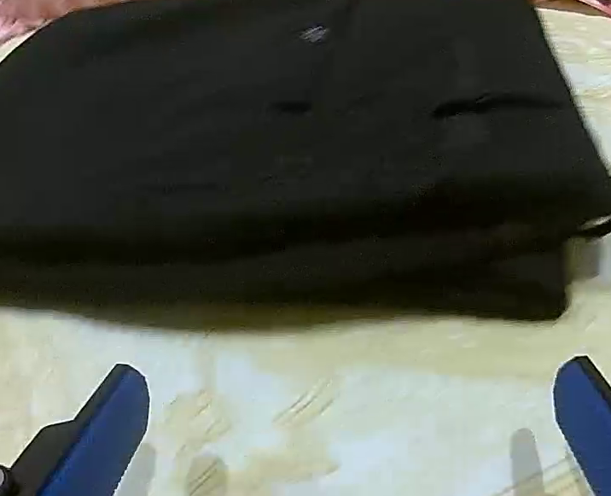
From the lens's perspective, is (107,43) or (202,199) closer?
(202,199)

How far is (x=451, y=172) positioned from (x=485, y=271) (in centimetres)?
3.2

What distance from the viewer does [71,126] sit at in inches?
9.30

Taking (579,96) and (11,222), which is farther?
(579,96)

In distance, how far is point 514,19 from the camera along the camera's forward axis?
0.23 meters

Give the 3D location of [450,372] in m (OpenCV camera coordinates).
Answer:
(0.040, 0.035, 0.140)

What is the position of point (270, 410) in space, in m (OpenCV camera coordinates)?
(-0.010, 0.045, 0.140)

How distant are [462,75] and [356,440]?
0.500 ft

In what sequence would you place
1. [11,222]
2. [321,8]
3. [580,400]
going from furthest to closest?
1. [321,8]
2. [11,222]
3. [580,400]

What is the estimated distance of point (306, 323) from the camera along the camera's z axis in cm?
16.0

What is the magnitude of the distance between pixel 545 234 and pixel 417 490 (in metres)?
0.08

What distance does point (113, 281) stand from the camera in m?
0.16

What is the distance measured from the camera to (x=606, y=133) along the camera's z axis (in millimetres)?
211

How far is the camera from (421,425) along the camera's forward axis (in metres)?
0.13

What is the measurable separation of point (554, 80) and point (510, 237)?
0.09 m

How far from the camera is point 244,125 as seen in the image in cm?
20.2

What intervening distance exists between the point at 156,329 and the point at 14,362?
0.06 meters

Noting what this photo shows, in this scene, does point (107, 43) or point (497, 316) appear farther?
point (107, 43)

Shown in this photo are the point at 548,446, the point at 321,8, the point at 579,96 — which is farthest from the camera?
the point at 321,8

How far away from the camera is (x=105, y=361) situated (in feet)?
0.52

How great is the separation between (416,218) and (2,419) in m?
0.14

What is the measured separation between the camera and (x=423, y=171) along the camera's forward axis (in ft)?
0.46

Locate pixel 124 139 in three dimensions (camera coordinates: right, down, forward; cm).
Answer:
(-8.0, -4.6, 21.7)
